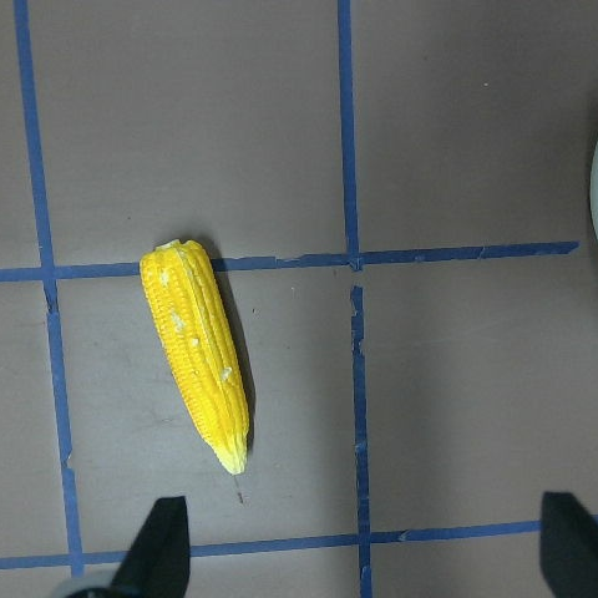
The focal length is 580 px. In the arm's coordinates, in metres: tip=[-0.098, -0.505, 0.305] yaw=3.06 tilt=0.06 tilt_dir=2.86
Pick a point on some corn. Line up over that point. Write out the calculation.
Corn: pixel (180, 285)
Spot straight below the gripper: (309, 327)
Error right in the picture: about -0.094 m
Error up in the picture: about 0.041 m
Picture right, in the arm's axes = (cos(yaw), sin(yaw)) = (cos(3.06), sin(3.06)) = (-0.997, 0.082)
Picture up, in the arm's axes = (-sin(yaw), cos(yaw)) = (-0.082, -0.997)
Move = error right * picture right + error up * picture up = -0.094 * (-0.997, 0.082) + 0.041 * (-0.082, -0.997) = (0.090, -0.049) m
Target = tip + move = (-0.098, -0.505) + (0.090, -0.049) = (-0.008, -0.554) m
Length of the move = sqrt(0.090^2 + (-0.049)^2) = 0.102 m
Lined up before the move (within 0.02 m)? 0.102 >= 0.02, so no
